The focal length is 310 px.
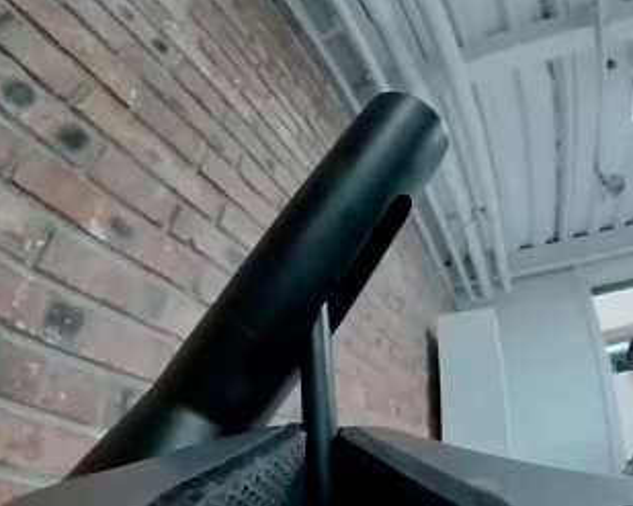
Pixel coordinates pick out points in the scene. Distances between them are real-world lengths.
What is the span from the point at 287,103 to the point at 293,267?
2.365 ft

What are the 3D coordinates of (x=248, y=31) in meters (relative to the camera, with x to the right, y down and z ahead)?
(-0.158, -0.529, 0.650)

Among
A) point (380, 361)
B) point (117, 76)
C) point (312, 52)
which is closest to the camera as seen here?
point (117, 76)

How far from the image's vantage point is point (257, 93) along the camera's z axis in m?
0.618

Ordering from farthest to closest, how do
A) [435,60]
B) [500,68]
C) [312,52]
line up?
[435,60] → [500,68] → [312,52]

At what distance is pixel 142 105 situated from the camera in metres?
0.368

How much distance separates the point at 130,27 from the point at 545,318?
282.1cm

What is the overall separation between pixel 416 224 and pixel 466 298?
1159 millimetres

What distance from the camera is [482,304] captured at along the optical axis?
2406mm

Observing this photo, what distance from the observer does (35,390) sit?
199 mm

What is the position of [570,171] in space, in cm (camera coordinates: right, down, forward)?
(163.6, -55.6, 166.2)

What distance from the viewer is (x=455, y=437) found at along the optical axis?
40.32 inches

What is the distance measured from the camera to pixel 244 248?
0.486 metres

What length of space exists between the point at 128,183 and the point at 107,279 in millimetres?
120

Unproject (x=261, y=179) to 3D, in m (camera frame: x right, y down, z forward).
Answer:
(-0.102, -0.138, 0.566)

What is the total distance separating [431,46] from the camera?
1263 millimetres

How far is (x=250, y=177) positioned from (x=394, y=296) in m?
0.725

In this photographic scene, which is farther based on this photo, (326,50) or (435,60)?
(435,60)

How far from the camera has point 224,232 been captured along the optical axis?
454mm

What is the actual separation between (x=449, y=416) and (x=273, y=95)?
4.138 ft

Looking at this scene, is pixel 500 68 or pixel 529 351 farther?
pixel 529 351

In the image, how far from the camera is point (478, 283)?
222.3 centimetres

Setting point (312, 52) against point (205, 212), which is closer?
point (205, 212)
